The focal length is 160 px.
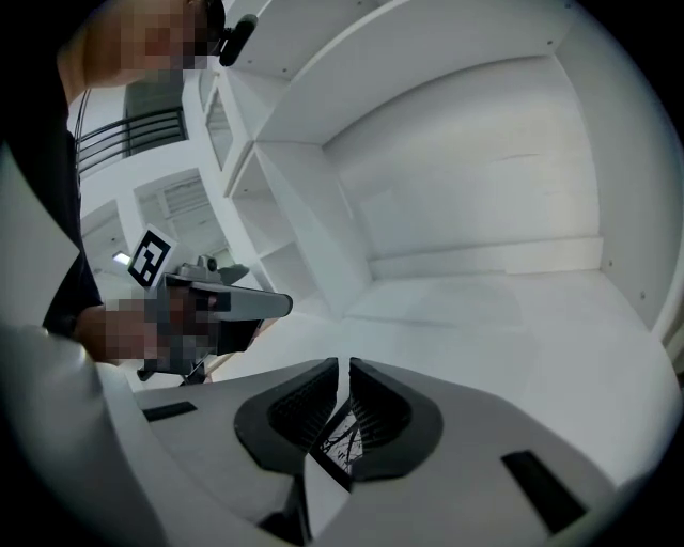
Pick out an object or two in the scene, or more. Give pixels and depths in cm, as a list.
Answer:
- shelf (482, 181): 26.8 cm

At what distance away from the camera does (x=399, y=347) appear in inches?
11.21

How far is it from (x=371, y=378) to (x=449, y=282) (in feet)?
1.32

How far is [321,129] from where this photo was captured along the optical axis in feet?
1.12

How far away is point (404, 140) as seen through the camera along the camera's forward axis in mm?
320

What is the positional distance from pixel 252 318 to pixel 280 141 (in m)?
0.43

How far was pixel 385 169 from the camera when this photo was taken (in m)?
0.39

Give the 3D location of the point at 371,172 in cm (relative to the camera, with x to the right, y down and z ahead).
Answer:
(8.1, -30.7, 41.5)

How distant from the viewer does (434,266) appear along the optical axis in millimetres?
428

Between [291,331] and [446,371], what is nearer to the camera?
[446,371]

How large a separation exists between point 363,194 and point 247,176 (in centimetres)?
35.9

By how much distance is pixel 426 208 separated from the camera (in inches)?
15.00

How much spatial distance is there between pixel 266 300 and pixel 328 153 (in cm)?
52.3

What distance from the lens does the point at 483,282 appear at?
1.040 feet

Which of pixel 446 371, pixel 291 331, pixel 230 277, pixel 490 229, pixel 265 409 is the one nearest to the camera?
pixel 265 409

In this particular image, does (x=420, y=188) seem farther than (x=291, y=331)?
No

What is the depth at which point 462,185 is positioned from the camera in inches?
11.87

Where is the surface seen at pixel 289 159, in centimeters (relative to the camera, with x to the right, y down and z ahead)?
(-13.8, -30.2, 34.4)
